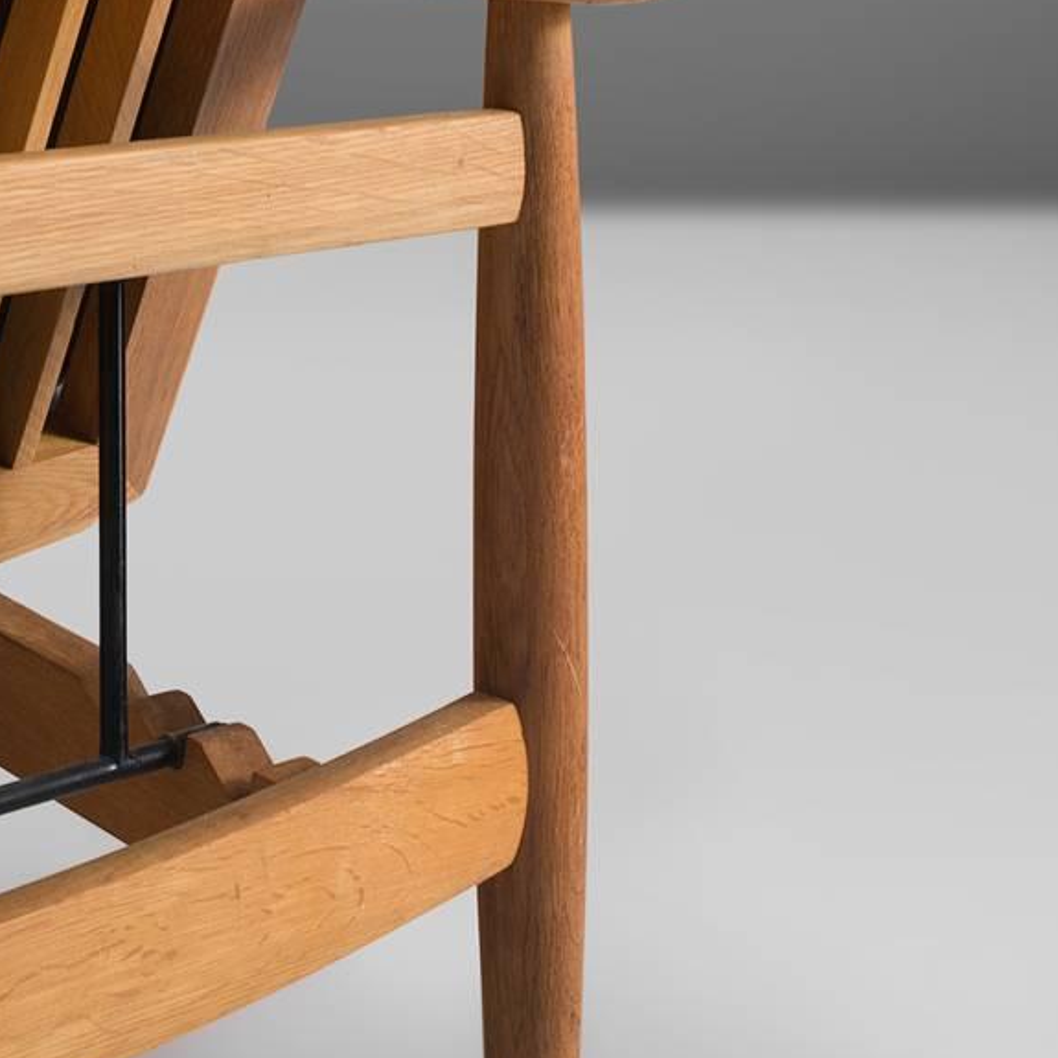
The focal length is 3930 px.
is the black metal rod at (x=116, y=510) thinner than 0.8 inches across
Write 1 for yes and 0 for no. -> 1
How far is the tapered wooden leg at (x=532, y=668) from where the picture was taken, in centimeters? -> Approx. 159.6 centimeters.
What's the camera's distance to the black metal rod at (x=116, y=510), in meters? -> Approx. 1.530 meters.
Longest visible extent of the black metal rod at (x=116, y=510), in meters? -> Approx. 0.183 meters.
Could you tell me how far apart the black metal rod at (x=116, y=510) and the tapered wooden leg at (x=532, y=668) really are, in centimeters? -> Approx. 19.2 centimeters.
